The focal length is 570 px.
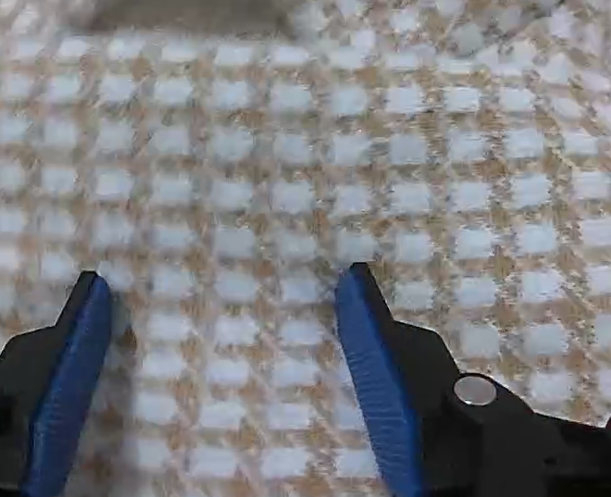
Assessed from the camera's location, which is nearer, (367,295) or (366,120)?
(367,295)

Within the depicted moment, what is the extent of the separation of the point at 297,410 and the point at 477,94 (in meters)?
0.091

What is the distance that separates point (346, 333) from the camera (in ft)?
0.379

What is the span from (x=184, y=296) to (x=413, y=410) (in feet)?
0.204

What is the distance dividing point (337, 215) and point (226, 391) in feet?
0.153

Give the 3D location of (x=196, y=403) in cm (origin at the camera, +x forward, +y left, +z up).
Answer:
(11.7, 2.2, -3.3)

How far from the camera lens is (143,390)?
11.7 cm

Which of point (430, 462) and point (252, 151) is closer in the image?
point (430, 462)

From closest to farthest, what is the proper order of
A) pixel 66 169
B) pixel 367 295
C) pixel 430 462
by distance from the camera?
pixel 430 462
pixel 367 295
pixel 66 169

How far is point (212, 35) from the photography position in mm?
152

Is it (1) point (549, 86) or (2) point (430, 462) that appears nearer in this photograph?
(2) point (430, 462)

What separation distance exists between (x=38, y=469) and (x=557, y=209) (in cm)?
12.6

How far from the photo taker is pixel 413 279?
0.417ft

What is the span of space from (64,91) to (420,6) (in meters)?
0.099

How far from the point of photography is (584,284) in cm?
12.8

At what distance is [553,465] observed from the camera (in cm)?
7.2

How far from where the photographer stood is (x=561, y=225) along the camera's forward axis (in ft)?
0.438

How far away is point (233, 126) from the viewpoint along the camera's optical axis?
13.7 cm

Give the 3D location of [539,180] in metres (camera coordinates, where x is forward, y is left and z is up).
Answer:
(0.138, -0.060, 0.015)

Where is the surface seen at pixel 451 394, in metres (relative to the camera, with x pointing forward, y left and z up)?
(0.083, -0.022, -0.022)

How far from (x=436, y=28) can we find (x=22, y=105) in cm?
11.4

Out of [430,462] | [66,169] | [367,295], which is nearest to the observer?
[430,462]

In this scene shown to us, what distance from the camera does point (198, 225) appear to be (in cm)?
13.0
